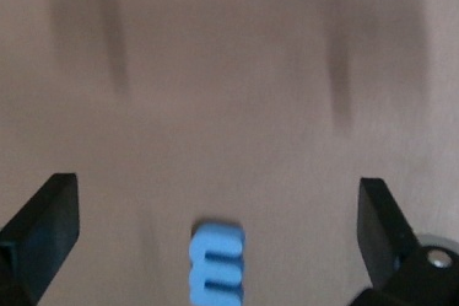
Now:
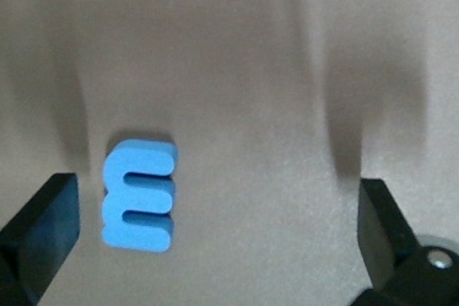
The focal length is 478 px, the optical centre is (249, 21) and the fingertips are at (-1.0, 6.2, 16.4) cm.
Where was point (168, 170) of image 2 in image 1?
[238, 251]
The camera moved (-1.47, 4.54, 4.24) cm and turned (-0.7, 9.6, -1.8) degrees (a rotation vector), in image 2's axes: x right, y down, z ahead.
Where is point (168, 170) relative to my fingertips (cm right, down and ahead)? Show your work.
In image 1: (238, 251)
Lens distortion: small
Corrected for the turn = (238, 251) rotated by (0.7, -9.6, 1.8) degrees = (150, 246)
Disparity in y = 246 − 170 = 76 px
Pixels from centre = 246 − 21 = 225 px
Depth = (focal length × move down − pixels from centre × move ahead) / disparity = (478 × 4.54 − 225 × 4.24) / 76 = (2170.12 − 954) / 76 = 1216.12 / 76 = 16.0 cm
Right of the camera = (x − centre x) × depth / focal length = (168 − 249) × 16.0 / 478 = -2.7 cm
Down from the camera = (y − centre y) × depth / focal length = (170 − 21) × 16.0 / 478 = 5.0 cm
Offset = (right, down, depth) − fingertips = (-2.7, 5.0, 16.0) − (-1.0, 6.2, 16.4) = (-1.7, -1.2, -0.4) cm
If I closed now, would that point be between the fingertips? maybe
